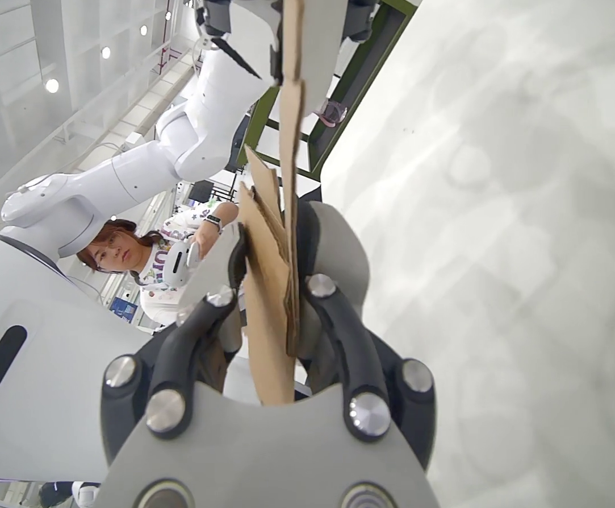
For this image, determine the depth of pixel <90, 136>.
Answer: 4245 mm
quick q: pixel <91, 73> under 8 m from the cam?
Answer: yes
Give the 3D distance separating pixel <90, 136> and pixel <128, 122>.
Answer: 791 mm
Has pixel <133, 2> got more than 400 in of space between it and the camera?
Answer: no
